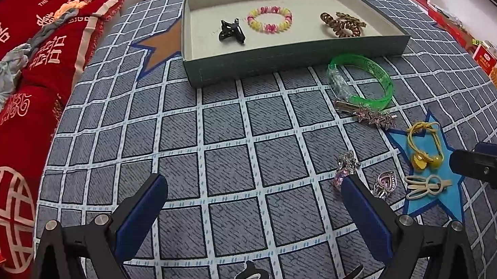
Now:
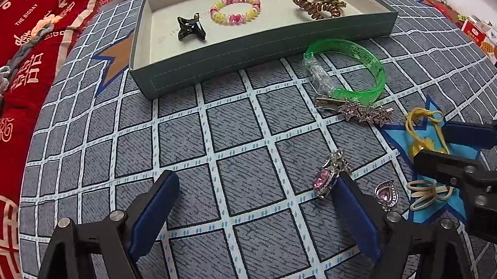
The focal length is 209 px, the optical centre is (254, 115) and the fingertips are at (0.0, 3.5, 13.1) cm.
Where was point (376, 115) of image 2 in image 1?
[383, 119]
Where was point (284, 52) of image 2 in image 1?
[311, 62]
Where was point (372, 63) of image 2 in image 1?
[384, 78]
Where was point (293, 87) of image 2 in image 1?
[318, 91]
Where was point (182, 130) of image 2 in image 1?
[224, 116]
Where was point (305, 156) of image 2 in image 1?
[325, 145]
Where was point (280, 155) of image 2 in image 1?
[306, 142]
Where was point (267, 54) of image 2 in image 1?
[297, 61]
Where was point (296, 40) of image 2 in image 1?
[322, 52]
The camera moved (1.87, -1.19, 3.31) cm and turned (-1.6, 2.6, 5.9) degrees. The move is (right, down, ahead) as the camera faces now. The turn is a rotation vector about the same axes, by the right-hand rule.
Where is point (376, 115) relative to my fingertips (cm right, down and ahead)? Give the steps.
In image 1: (383, 119)
Lens distortion: noticeable, but triangulation still works here
Without the rotation = (383, 119) rotated by (1.6, -2.6, -5.9) degrees = (370, 101)
Disparity in y = 101 - 115 = -14 px
Pixels from centre = 101 - 115 = -14 px
Depth = (focal length * move down - pixels from centre * move ahead) / disparity = (209 * (-1.19) - (-14) * 3.31) / (-14) = (-248.71 - (-46.34)) / (-14) = -202.37 / (-14) = 14.5 cm
Right of the camera: about 9.6 cm
Down from the camera: about 0.0 cm
From the fingertips = (right, down, depth) - fingertips = (9.6, 0.0, 14.5) - (0.0, 3.5, 13.1) = (9.6, -3.5, 1.4) cm
Between the fingers? no
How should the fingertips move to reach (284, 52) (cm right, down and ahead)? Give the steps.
In image 1: (311, 62)
Lens distortion: too large to triangulate
Depth: about 18.0 cm
Right of the camera: about 2.7 cm
Down from the camera: about -5.6 cm
From the fingertips = (right, down, depth) - fingertips = (2.7, -5.6, 18.0) - (0.0, 3.5, 13.1) = (2.7, -9.1, 4.9) cm
Between the fingers? no
